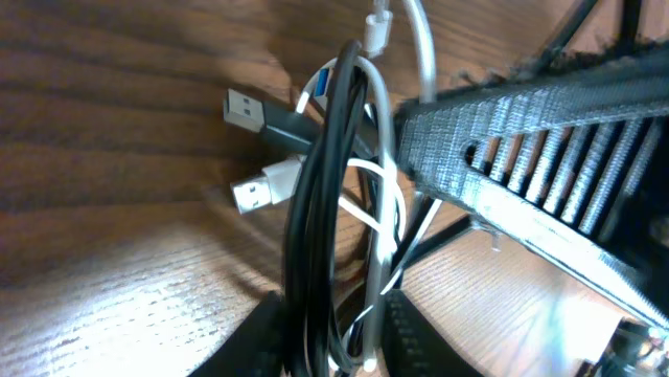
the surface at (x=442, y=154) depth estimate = 7.9 cm
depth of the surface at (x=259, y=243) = 13.2 cm
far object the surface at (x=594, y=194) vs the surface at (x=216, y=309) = the surface at (x=216, y=309)
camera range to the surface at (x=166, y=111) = 10.5 cm
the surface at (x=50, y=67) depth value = 8.6 cm
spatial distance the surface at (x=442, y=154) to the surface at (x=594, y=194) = 3.7 cm
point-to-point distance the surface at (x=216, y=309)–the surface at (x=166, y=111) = 7.1 cm
